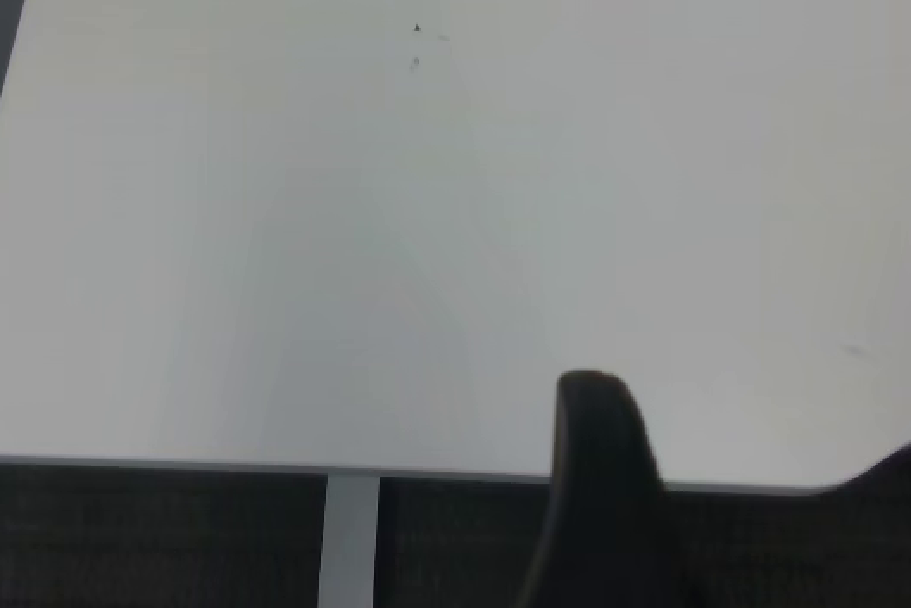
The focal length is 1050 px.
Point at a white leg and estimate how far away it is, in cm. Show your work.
Pixel: (347, 572)
Edge pixels: (324, 540), (375, 543)
Size in the image = √((375 - 324)² + (543 - 540)²) = 51 px
True size ≈ 6.6 cm
Distance from the camera = focal length · true size / size in the image = 1050 · 6.6 / 51 = 135.9 cm
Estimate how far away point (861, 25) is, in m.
0.548
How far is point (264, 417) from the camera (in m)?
0.477
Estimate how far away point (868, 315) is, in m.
0.480
